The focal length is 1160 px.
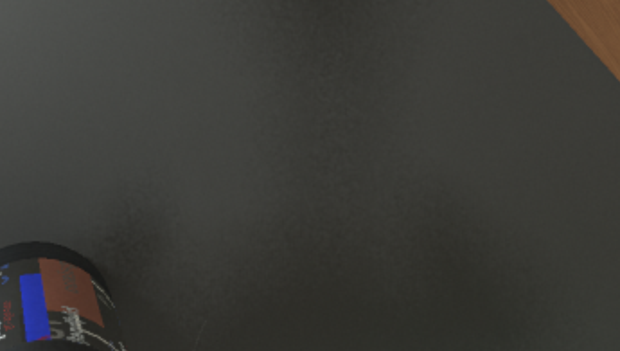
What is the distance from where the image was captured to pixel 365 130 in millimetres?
371

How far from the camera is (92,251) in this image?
35.7cm

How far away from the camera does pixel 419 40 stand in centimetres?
36.7

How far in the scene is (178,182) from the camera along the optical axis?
359mm

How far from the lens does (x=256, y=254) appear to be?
0.373 meters

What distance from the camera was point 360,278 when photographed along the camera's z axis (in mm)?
385
